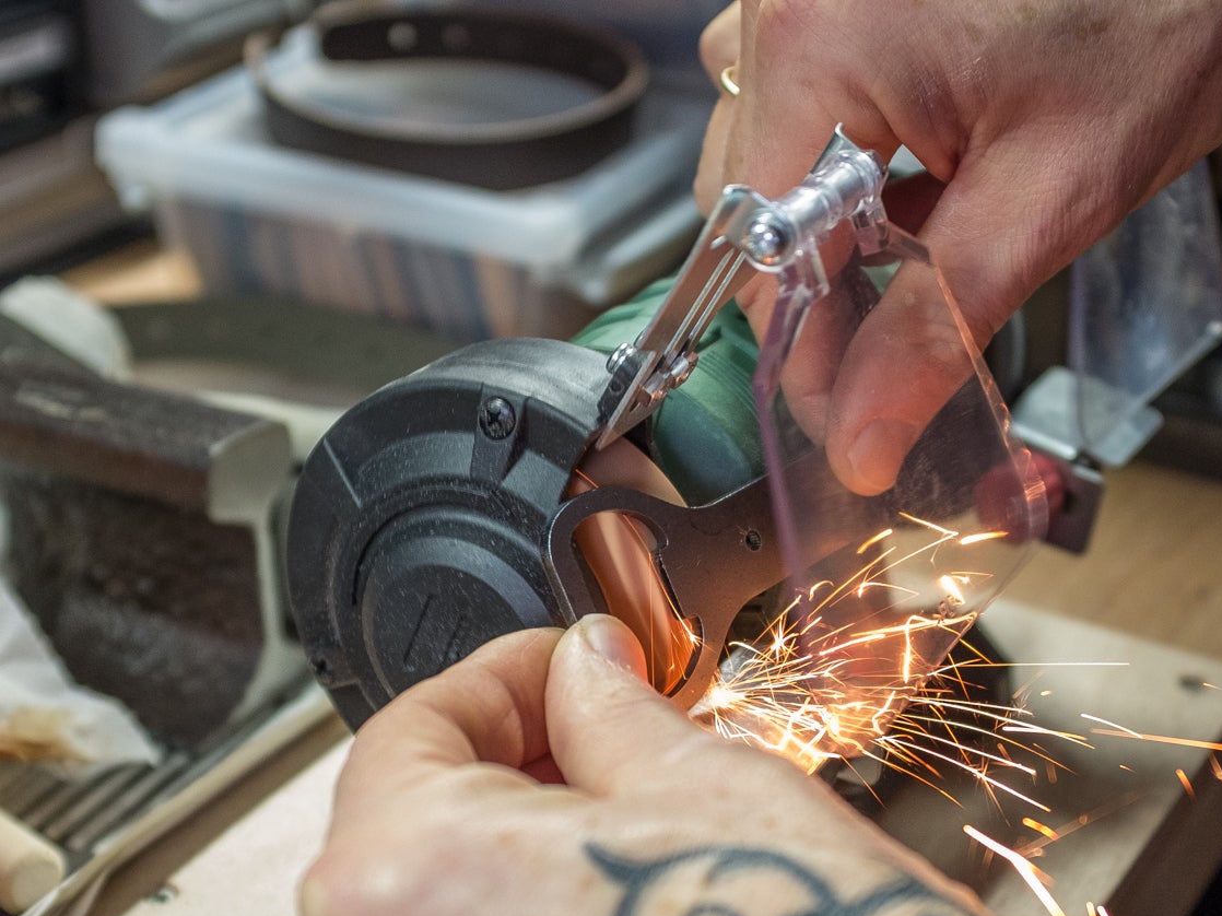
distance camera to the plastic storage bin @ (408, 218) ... 1088 millimetres
